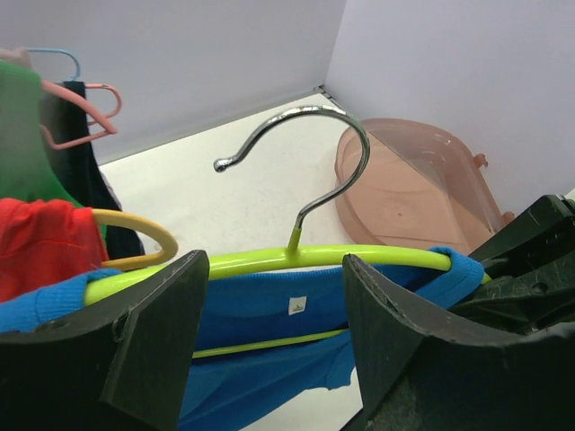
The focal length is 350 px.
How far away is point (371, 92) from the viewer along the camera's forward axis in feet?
3.344

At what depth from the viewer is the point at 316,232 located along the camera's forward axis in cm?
75.5

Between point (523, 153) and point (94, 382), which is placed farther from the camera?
point (523, 153)

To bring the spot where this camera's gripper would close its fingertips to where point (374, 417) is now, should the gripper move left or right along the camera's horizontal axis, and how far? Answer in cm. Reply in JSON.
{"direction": "right", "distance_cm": 2.9}

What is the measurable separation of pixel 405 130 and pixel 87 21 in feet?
2.348

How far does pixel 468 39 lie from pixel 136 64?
0.706 m

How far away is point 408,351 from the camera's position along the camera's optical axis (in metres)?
0.068

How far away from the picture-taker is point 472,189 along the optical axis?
32.41 inches

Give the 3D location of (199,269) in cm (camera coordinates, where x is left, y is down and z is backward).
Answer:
(3.3, 2.0, -13.8)

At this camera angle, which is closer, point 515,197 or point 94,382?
point 94,382

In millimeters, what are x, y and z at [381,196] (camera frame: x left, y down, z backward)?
(-231, -56, -850)

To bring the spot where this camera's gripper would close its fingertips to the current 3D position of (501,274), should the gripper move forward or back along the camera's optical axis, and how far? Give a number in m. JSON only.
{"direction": "forward", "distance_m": 0.119}

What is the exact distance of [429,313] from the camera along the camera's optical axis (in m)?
0.082

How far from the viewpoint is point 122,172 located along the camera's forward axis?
2.534 ft

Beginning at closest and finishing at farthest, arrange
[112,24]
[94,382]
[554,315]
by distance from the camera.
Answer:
[94,382]
[554,315]
[112,24]

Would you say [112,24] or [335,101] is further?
[335,101]

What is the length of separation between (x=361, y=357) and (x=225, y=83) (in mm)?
898

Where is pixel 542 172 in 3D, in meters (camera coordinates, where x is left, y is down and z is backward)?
(-0.547, -0.100, -0.744)

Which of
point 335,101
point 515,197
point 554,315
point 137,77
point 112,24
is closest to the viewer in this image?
point 554,315

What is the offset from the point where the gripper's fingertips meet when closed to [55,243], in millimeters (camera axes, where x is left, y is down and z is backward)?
(145, -1, -78)

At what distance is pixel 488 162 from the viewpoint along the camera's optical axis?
2.692ft

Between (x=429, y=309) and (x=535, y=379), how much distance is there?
0.048 meters

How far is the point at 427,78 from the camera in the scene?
86.5cm

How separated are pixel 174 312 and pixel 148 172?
741mm

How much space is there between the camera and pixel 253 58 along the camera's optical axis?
901mm

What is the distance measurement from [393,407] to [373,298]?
0.087ft

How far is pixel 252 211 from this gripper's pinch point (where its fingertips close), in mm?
617
